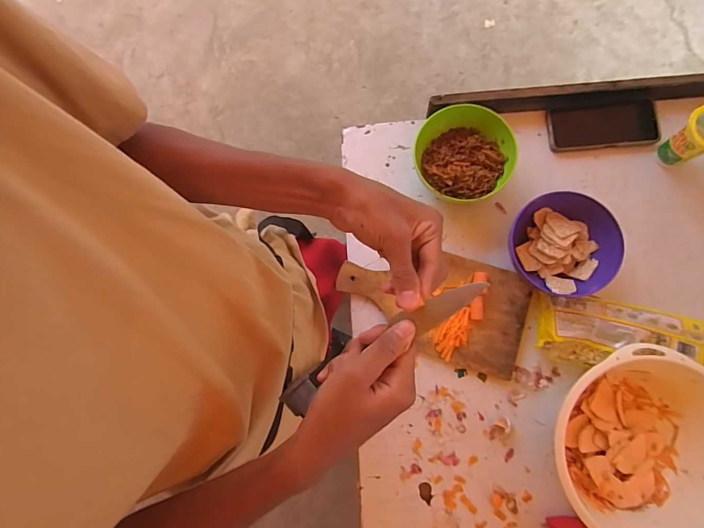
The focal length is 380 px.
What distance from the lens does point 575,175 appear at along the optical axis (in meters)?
0.65

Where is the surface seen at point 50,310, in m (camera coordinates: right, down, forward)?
(-0.146, 0.023, 0.183)

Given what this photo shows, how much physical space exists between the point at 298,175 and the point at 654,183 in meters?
0.63

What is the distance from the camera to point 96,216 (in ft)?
0.75

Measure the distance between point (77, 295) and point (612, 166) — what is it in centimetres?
75.3

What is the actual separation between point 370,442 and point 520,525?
0.24 meters

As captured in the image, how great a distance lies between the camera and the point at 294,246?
1.680 ft

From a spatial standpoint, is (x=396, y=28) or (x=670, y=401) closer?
(x=670, y=401)

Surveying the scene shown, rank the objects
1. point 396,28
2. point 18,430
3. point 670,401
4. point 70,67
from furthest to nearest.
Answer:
1. point 396,28
2. point 670,401
3. point 70,67
4. point 18,430

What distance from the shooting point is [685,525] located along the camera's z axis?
50.4 centimetres

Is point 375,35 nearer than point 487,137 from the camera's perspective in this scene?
No

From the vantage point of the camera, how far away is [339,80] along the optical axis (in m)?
1.53

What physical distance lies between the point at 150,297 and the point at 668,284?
72.1 centimetres

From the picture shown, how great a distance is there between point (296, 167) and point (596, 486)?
1.955 feet

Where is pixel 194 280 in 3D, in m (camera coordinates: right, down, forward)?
(-0.121, 0.013, 0.293)

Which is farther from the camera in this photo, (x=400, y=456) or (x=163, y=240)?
(x=400, y=456)

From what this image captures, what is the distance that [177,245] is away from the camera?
277 millimetres

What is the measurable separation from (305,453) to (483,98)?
1.961 feet

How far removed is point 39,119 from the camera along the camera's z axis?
0.19 meters

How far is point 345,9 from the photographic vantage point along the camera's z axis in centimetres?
160.9

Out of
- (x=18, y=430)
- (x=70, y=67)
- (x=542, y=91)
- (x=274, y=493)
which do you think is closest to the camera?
(x=18, y=430)

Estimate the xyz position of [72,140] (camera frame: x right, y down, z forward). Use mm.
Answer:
(-153, -68, 206)

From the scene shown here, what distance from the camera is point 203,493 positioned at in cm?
30.7
